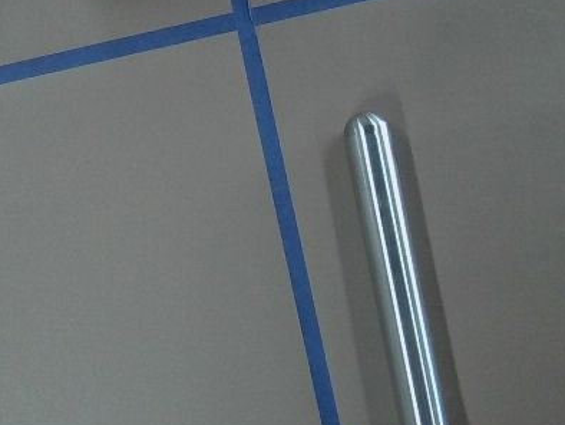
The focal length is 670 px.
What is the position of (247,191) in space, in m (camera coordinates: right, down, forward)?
(-0.019, -0.011, 0.361)

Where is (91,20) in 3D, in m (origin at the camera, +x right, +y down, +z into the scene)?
(-0.103, -0.103, 0.354)

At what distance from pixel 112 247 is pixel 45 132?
0.073m

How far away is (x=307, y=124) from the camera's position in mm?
362

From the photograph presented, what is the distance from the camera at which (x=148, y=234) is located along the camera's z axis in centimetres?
36.0

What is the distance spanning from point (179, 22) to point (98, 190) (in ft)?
0.331

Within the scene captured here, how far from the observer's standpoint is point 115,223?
359 millimetres

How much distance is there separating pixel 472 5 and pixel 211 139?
0.510 ft

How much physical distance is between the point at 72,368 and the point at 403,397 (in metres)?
0.179

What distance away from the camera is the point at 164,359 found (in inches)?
14.28

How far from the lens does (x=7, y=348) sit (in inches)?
14.12

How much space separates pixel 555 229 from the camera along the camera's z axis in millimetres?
370

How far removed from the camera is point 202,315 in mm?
363

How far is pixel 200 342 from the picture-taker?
0.363 metres

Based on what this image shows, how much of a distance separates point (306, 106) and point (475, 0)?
0.105 metres

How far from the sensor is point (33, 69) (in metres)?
0.354

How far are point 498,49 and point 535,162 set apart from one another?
0.063 meters

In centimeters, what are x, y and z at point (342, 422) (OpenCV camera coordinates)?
(3.2, 11.5, 36.8)
